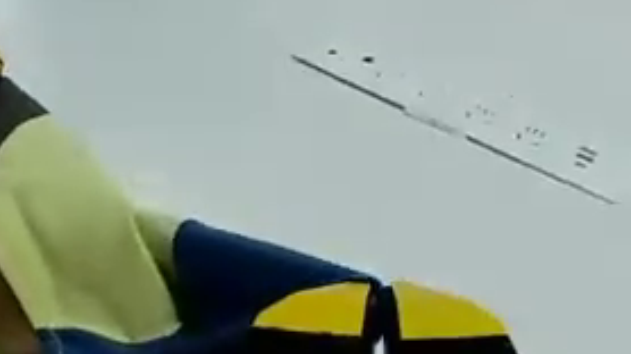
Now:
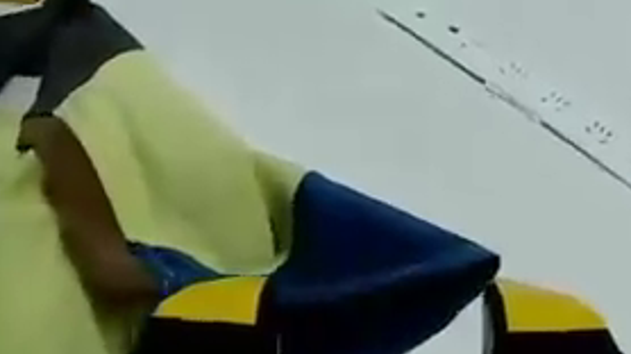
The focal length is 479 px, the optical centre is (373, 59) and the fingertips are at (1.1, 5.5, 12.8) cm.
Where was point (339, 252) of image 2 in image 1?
[214, 300]
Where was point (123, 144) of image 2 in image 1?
[20, 231]
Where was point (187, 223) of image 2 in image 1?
[89, 297]
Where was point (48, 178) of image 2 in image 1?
out of view
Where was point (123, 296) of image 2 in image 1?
out of view
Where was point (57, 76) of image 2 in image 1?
out of view
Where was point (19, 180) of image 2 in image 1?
out of view
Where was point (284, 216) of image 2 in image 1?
[170, 272]
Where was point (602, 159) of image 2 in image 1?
[537, 163]
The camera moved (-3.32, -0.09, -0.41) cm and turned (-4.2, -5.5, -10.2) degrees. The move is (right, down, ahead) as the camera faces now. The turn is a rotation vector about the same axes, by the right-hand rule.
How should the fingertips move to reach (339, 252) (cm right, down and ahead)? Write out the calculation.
In image 1: (214, 300)
Lens distortion: too large to triangulate
Estimated depth: about 15.8 cm
Right of the camera: about -1.2 cm
Down from the camera: about 6.8 cm
From the fingertips = (right, down, depth) - fingertips = (-1.2, 6.8, 15.8) - (1.1, 5.5, 12.8) = (-2.3, 1.3, 3.0) cm
Would closing now pinch that exact spot? no
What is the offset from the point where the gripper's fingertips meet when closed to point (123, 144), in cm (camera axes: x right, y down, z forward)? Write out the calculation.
In image 1: (20, 231)
Lens distortion: too large to triangulate
Estimated depth: about 18.1 cm
Right of the camera: about -10.6 cm
Down from the camera: about 3.6 cm
From the fingertips = (right, down, depth) - fingertips = (-10.6, 3.6, 18.1) - (1.1, 5.5, 12.8) = (-11.7, -1.9, 5.3) cm
Would closing now pinch that exact spot? no
